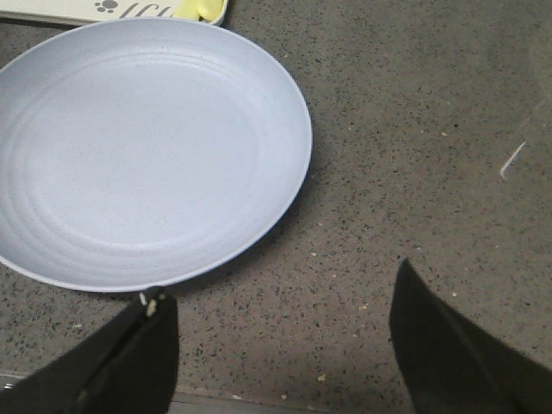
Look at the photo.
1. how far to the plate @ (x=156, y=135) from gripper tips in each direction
9.1 centimeters to the left, then 0.3 centimeters up, then 21.3 centimeters forward
